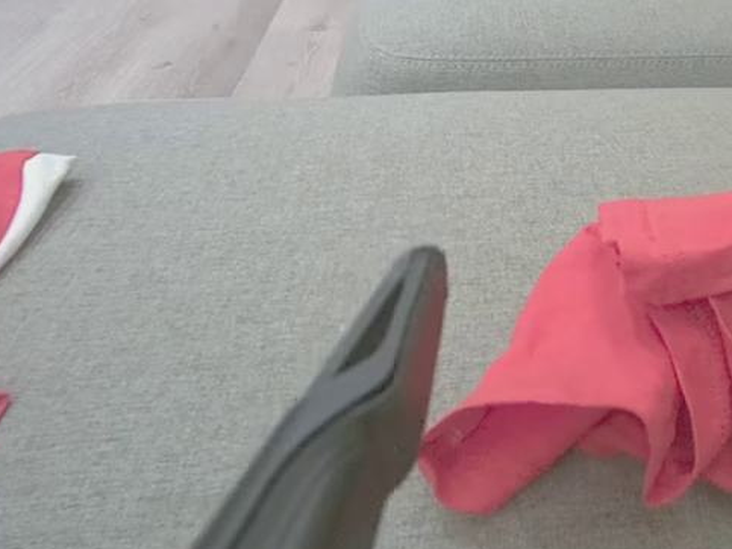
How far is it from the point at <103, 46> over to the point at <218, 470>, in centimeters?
147.8 centimeters
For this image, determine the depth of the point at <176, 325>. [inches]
11.8 inches
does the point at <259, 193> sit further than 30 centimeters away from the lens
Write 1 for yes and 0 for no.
1
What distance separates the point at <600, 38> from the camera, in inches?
22.9 inches
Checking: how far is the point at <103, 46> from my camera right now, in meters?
1.564 meters
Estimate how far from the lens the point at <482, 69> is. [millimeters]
589 millimeters
